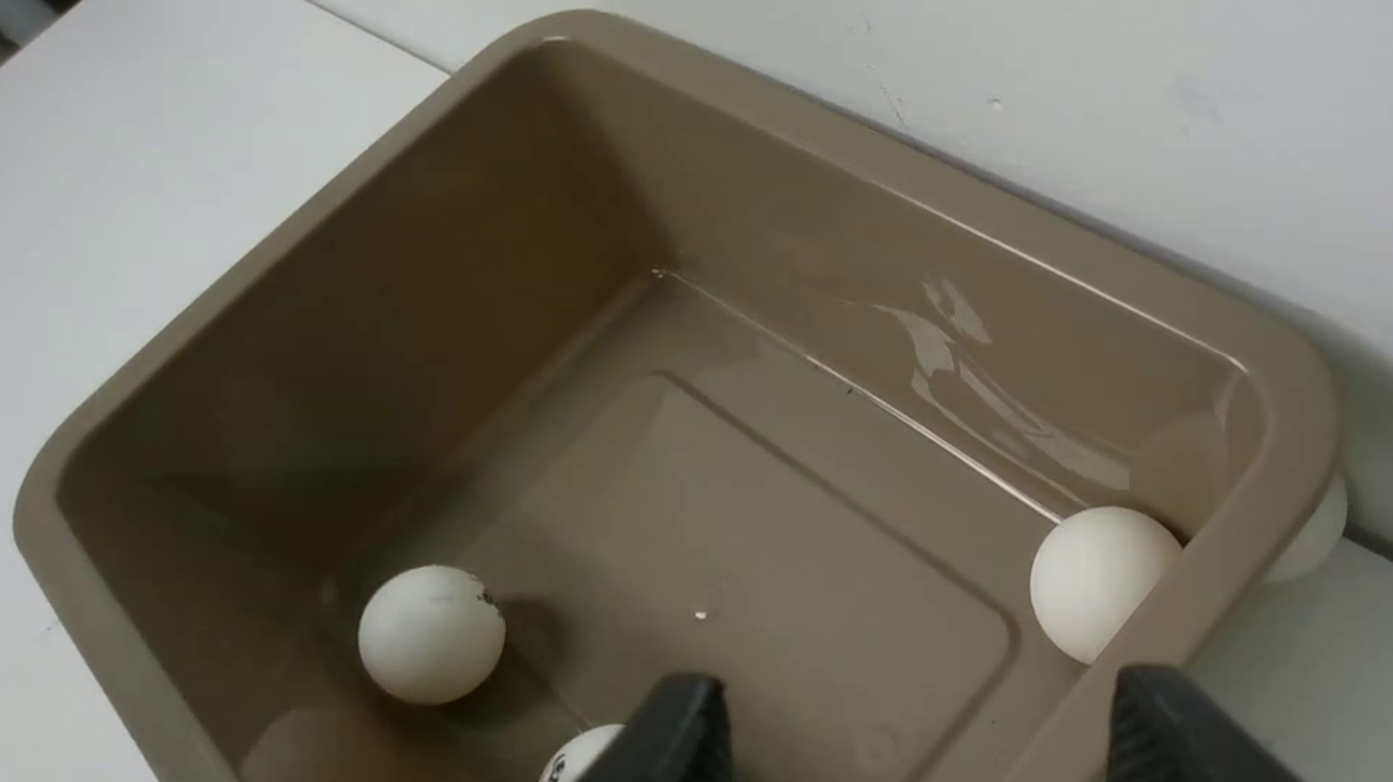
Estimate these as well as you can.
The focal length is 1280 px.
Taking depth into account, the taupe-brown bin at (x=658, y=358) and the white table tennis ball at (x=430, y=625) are 12.4 cm apart.
